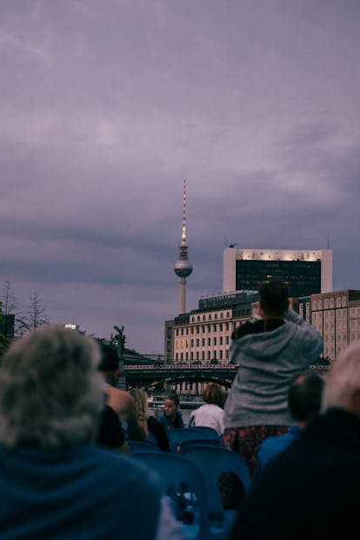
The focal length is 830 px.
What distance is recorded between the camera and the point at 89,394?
243 centimetres

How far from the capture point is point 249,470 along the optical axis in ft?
19.3

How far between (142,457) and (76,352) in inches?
112

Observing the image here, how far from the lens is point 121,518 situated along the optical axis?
2262mm

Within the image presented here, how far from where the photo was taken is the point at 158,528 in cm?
259

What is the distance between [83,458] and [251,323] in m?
3.78

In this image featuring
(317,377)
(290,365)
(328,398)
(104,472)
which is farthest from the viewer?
(290,365)

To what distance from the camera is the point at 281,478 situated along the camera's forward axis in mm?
2441

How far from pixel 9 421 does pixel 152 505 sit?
18.8 inches

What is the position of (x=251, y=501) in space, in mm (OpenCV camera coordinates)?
(220, 708, 2529)

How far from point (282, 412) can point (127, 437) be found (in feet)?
4.04

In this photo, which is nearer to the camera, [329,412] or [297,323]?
[329,412]

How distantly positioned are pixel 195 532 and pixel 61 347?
367 cm

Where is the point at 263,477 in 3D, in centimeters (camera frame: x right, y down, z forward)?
(26, 64, 257)

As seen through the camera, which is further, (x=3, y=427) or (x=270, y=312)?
(x=270, y=312)

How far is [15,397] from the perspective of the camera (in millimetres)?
2382

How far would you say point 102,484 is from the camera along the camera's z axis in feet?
7.44

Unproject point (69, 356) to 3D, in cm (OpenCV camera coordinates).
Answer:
(-32, 25, 241)

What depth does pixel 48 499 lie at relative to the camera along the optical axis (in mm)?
2221

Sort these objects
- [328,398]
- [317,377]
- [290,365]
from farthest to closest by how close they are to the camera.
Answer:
[290,365], [317,377], [328,398]

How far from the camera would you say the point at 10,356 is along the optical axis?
2434 millimetres

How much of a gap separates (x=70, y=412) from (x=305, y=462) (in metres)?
0.70

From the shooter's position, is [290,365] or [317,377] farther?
[290,365]
